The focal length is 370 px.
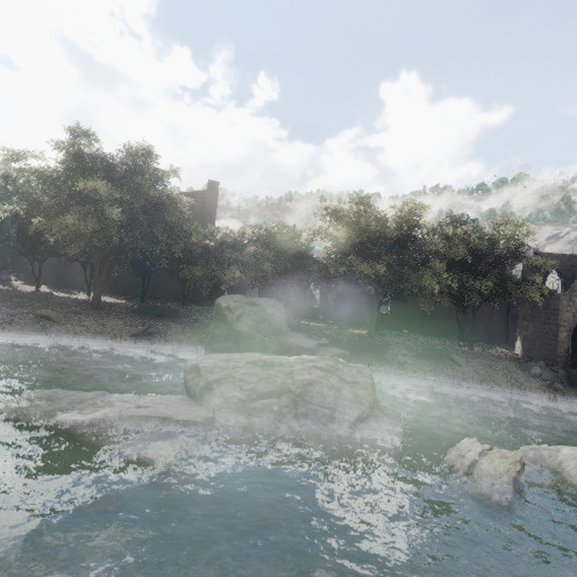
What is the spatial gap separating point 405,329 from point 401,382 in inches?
790

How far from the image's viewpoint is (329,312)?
43.4m

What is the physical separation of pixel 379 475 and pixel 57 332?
18795 mm

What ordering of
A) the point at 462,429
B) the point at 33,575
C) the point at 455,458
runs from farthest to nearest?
the point at 462,429
the point at 455,458
the point at 33,575

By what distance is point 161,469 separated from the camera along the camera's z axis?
412 inches

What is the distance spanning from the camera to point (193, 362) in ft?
49.5

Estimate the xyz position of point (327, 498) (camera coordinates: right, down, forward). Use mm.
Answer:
(1241, 6383, 11761)

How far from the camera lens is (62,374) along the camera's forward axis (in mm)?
17947

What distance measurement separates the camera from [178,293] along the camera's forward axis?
138 ft

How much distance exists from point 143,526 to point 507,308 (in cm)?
4418

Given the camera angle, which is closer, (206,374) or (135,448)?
(135,448)

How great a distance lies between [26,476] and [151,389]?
7.17m

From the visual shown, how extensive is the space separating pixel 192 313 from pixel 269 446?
17073 mm

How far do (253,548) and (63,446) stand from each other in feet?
23.4

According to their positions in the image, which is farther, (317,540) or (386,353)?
(386,353)

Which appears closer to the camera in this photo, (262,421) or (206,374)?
(262,421)

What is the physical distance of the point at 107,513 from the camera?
985cm

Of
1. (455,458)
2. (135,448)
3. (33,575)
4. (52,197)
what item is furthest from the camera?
(52,197)

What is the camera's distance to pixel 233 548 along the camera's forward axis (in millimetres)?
9167

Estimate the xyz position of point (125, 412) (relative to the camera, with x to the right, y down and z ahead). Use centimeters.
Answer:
(-503, 382, 1228)

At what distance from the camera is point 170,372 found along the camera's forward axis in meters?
20.0

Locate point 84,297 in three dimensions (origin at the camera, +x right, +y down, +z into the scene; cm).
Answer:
(-1651, 62, 3176)

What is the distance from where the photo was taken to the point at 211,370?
582 inches
